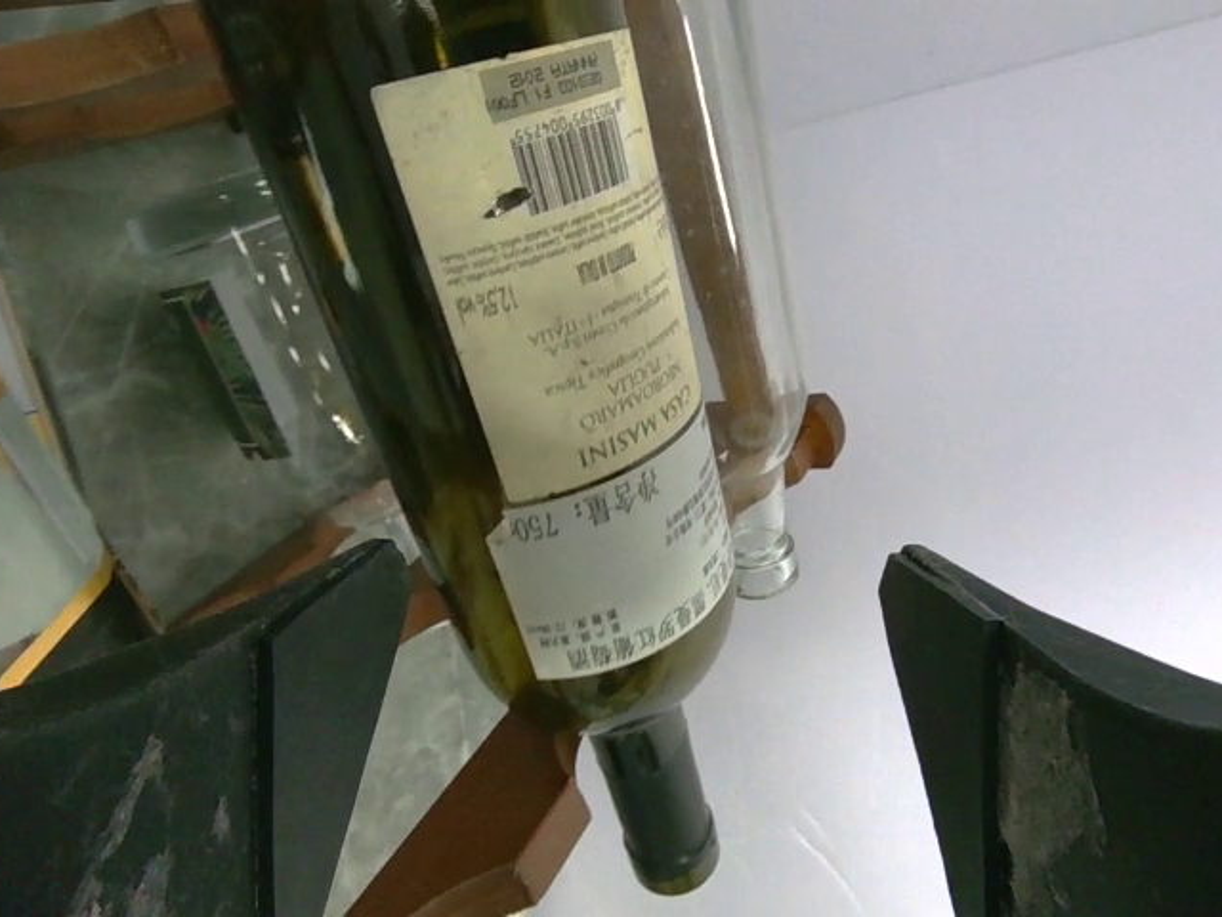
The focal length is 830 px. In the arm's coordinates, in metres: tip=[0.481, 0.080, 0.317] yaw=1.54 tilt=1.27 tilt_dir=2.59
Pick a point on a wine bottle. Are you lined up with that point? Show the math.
Wine bottle: pixel (501, 325)
Where the gripper would land if lowered straight down: (484, 556)
Error right in the picture ≈ -0.016 m (as if seen from straight overhead; perspective puts the point's pixel right of the landing spot)
Error up in the picture ≈ 0.042 m
Picture right, in the arm's axes = (cos(yaw), sin(yaw)) = (cos(1.54), sin(1.54)) = (0.031, 1.000)
Picture up, in the arm's axes = (-sin(yaw), cos(yaw)) = (-1.000, 0.031)
Move = error right × picture right + error up × picture up = -0.016 × (0.031, 1.000) + 0.042 × (-1.000, 0.031) = (-0.042, -0.015) m
New position = tip + move = (0.481, 0.080) + (-0.042, -0.015) = (0.439, 0.065) m
Length of the move = √((-0.042)² + (-0.015)²) = 0.045 m
Lined up (within 0.02 m)? 0.045 ≥ 0.02, so no
